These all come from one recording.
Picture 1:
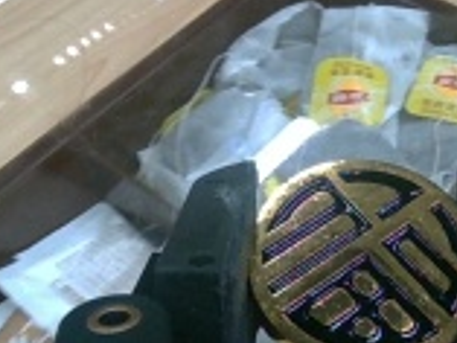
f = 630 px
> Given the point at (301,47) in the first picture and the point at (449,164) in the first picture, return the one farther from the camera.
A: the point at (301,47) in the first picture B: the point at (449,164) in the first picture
A
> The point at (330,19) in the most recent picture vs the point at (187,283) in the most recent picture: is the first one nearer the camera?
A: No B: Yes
A
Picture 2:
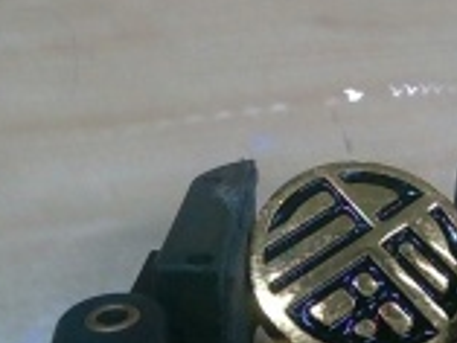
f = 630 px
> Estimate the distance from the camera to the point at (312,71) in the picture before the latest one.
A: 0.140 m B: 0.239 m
B
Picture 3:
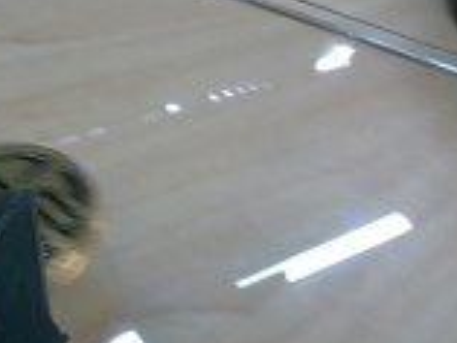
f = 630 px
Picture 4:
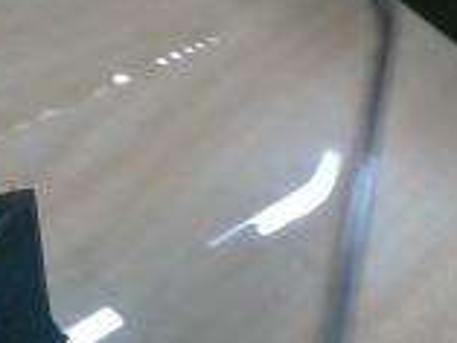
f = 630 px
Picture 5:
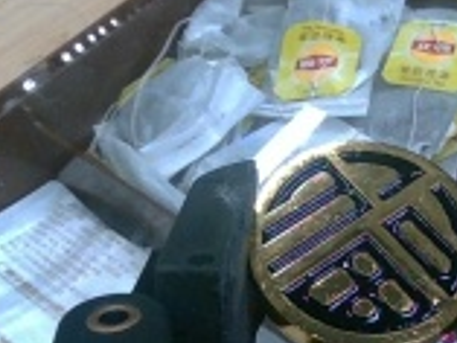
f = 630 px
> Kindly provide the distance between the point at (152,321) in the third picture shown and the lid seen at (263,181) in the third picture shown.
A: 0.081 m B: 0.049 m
B
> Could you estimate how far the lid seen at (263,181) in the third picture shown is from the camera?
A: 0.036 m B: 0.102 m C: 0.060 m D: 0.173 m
D
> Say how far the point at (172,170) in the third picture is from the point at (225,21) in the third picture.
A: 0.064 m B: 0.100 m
A
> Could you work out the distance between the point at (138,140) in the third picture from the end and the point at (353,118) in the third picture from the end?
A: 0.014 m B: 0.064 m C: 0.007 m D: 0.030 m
B
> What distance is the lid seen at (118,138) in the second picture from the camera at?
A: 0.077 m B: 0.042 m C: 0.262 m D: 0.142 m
D
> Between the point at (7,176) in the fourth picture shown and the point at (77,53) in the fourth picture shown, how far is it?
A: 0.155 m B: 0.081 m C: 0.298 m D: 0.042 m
D
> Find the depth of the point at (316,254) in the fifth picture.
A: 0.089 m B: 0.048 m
A
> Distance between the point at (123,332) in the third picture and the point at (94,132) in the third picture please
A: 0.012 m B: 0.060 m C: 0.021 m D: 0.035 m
B
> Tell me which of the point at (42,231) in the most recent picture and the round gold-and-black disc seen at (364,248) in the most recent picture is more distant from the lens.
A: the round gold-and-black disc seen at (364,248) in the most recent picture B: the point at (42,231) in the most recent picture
B
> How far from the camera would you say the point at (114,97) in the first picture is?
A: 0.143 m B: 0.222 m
B
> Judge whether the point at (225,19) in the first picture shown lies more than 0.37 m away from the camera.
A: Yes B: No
B
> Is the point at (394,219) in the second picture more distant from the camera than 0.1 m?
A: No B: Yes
A
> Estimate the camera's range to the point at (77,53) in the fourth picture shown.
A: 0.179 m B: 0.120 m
A
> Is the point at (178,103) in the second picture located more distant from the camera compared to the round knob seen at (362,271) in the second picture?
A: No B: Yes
B
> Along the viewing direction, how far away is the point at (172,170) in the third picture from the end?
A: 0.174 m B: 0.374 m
A
